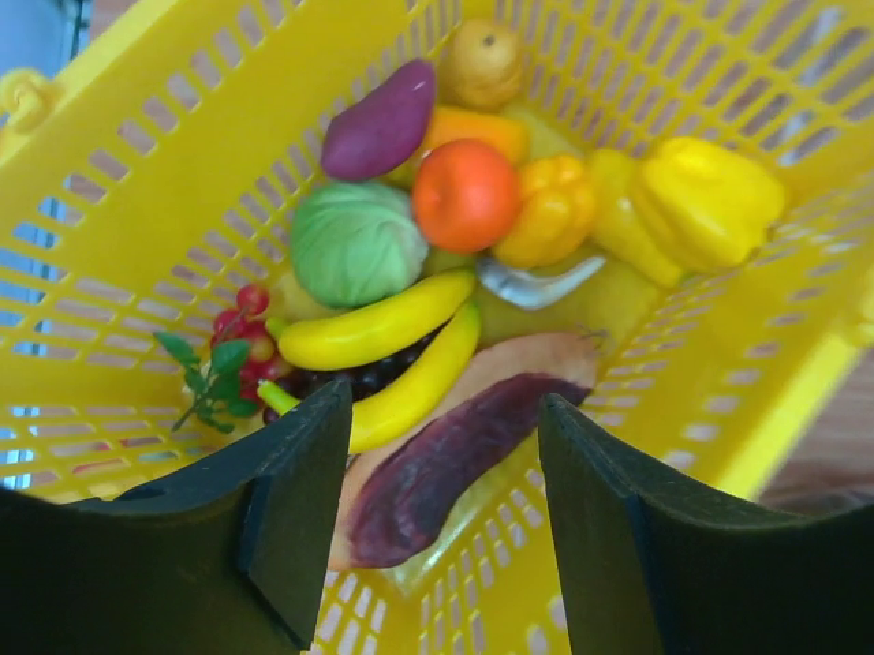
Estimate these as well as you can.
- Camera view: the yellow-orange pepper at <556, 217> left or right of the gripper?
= right
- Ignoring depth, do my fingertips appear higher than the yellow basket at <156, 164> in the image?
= No.
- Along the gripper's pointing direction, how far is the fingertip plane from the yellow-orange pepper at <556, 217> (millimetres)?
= 212
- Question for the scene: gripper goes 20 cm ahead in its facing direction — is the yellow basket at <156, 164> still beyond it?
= No.
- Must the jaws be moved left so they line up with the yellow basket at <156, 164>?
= Yes.
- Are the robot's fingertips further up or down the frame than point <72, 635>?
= Up.
